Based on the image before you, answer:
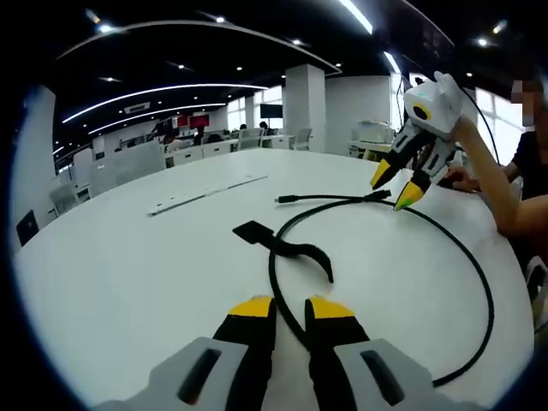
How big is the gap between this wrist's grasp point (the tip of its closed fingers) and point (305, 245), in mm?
49

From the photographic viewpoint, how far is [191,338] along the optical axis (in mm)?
90

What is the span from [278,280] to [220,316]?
0.06m

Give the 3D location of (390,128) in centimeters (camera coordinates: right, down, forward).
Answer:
(144.6, -115.5, 202.5)

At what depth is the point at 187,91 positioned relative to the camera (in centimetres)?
423.5

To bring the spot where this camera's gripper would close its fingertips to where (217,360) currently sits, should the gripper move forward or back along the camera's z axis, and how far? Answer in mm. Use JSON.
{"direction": "back", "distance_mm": 74}

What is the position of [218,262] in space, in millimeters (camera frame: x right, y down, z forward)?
(-68, 51, 167)

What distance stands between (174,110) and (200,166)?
6934 millimetres

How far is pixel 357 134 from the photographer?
212.7 centimetres

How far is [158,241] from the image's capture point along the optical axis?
197 mm

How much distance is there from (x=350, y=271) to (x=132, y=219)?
0.38 meters

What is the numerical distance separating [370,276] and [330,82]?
5.67 meters

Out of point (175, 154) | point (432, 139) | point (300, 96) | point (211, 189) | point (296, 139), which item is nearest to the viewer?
point (432, 139)

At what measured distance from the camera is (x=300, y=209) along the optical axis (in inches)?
10.76

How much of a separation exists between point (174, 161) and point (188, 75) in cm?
343.3

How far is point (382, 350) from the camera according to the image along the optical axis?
0.163 ft

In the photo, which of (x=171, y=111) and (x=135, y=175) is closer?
(x=135, y=175)

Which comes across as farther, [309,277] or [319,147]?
[319,147]

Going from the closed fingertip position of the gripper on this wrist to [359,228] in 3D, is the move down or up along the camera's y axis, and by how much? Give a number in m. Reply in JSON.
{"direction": "up", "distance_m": 0.029}

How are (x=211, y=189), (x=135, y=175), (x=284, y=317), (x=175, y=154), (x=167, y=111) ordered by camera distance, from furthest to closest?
(x=167, y=111), (x=175, y=154), (x=135, y=175), (x=211, y=189), (x=284, y=317)

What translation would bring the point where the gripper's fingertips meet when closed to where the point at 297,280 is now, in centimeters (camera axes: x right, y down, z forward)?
(1.2, 0.8, 2.2)

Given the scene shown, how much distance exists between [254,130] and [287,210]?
2.61 metres

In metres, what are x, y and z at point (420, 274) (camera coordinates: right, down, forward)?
(0.130, 0.061, 0.132)

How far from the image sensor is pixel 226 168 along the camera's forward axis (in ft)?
1.93

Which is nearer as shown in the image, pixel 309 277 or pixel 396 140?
pixel 309 277

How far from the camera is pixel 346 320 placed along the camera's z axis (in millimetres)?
77

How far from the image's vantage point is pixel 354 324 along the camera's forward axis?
7.3 cm
